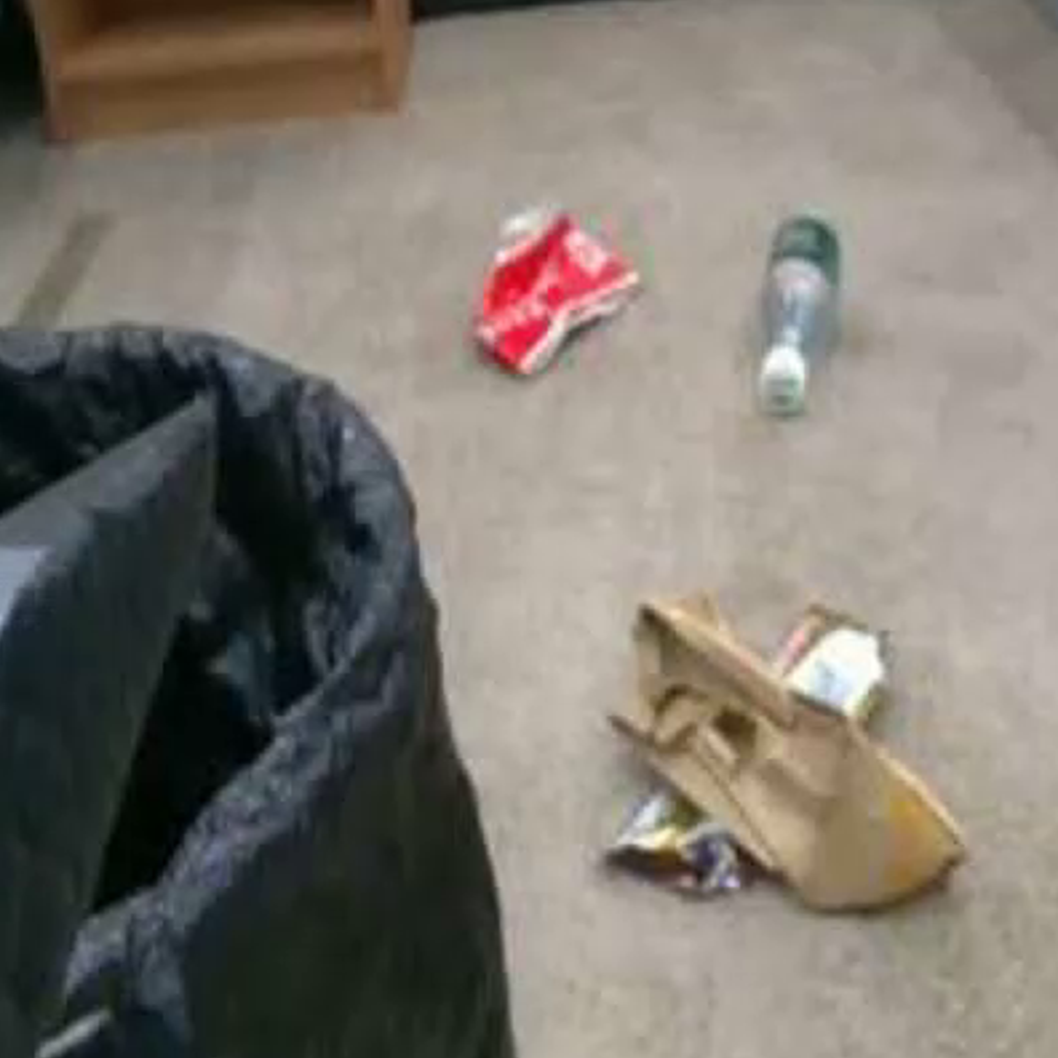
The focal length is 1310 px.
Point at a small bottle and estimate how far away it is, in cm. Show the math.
Pixel: (802, 284)
Endpoints: (788, 414), (810, 217)
Span in the image = sqrt((810 - 788)**2 + (414 - 217)**2) = 198 px
Real span ~ 14.3 cm
Distance from the camera = focal length * real span / span in the image = 1310 * 14.3 / 198 = 94.6 cm
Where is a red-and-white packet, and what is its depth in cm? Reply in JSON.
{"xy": [554, 284], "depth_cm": 109.2}
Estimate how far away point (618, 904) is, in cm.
62.9
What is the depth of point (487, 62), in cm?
165.1
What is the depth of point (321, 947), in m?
0.28
